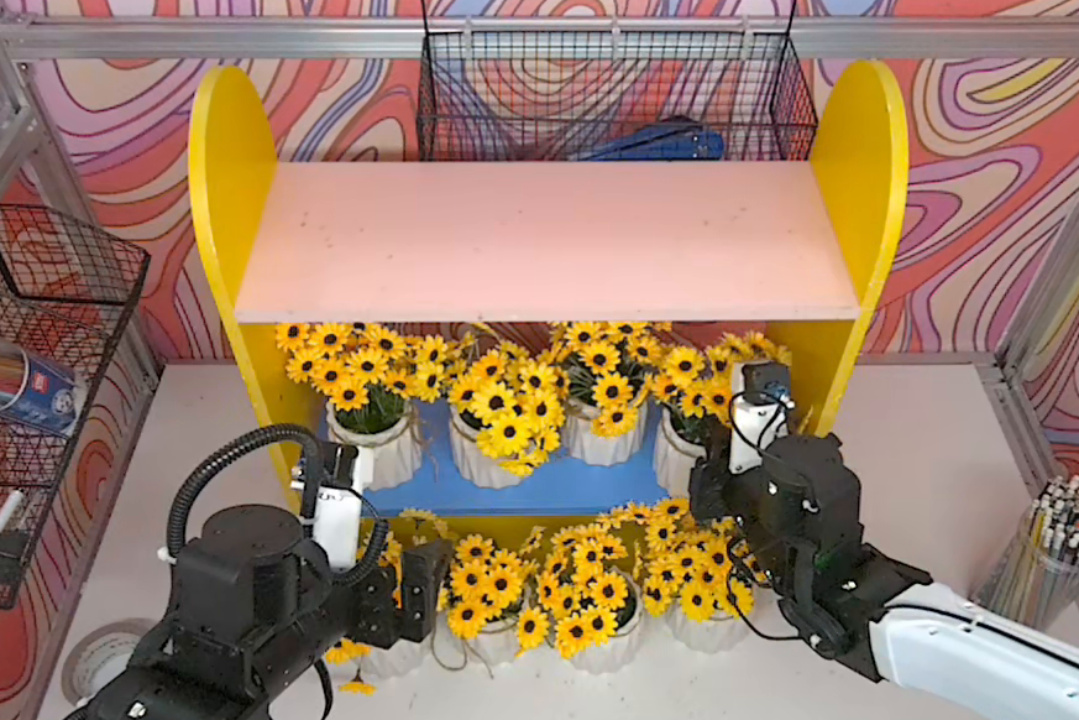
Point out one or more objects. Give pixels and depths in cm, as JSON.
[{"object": "blue object in back basket", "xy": [677, 140], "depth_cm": 90.3}]
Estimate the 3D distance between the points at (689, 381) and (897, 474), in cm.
43.7
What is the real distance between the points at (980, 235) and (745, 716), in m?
0.670
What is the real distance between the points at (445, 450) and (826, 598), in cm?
41.9
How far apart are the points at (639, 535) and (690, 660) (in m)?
0.159
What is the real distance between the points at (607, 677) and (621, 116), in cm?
60.5
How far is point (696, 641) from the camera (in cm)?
94.1
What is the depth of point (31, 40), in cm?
88.9
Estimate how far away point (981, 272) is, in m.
1.173
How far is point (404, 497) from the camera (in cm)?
91.3
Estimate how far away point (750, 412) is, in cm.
71.9
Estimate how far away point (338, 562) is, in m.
0.617
